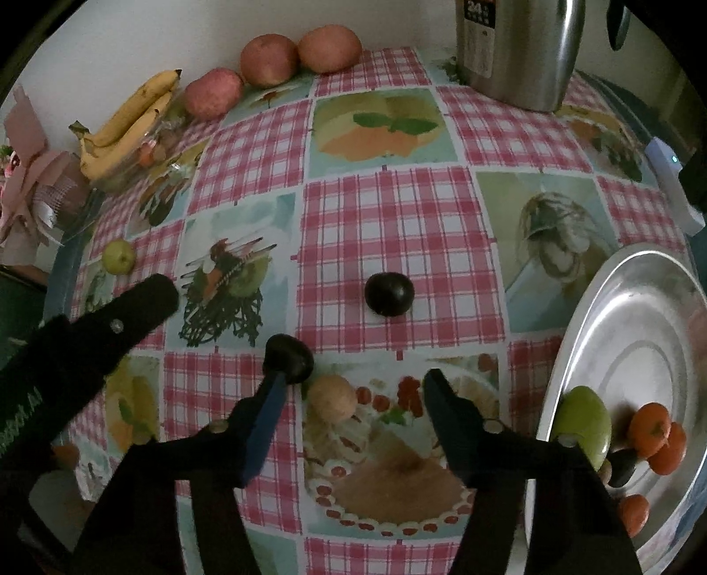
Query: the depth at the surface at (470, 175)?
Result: 0.162m.
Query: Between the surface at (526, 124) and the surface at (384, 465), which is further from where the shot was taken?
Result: The surface at (526, 124).
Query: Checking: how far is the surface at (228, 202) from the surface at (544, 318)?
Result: 0.249m.
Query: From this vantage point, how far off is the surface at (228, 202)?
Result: 0.202m.
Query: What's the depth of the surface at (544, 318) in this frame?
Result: 0.130m.
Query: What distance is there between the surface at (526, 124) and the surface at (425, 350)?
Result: 0.218m.
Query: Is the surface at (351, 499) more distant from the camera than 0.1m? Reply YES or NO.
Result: YES.
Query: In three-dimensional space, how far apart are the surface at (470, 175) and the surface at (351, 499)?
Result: 0.223m.
